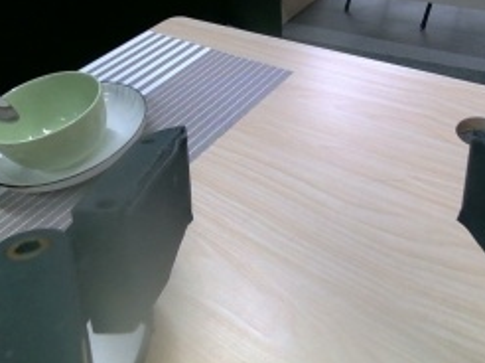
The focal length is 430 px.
The real width of the bowl at pixel (x=48, y=143) is roughly 12 cm.
The real-world distance between the white plate at pixel (x=24, y=180) and the bowl at pixel (x=48, y=143) is approximately 6 cm.
